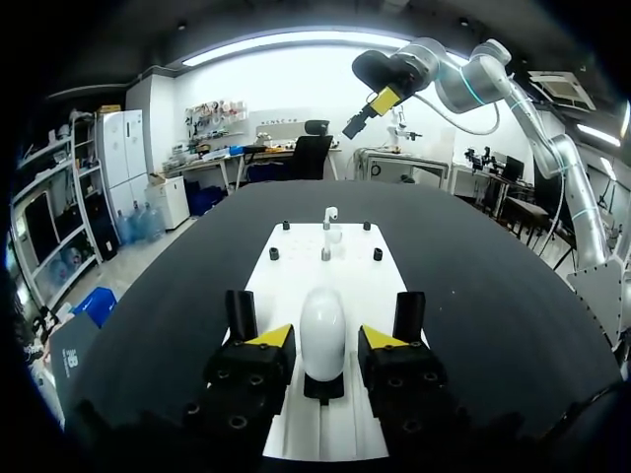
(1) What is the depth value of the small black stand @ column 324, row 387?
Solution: The small black stand @ column 324, row 387 sits about 0.090 m away.
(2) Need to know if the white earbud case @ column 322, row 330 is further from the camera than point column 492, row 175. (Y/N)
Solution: N
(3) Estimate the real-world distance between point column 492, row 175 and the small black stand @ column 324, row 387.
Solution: ~2.913 m
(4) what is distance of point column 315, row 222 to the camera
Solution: Roughly 0.352 m.
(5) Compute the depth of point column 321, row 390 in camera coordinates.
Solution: Estimated at 0.089 m.
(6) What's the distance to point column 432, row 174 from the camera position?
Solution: Roughly 2.578 m.
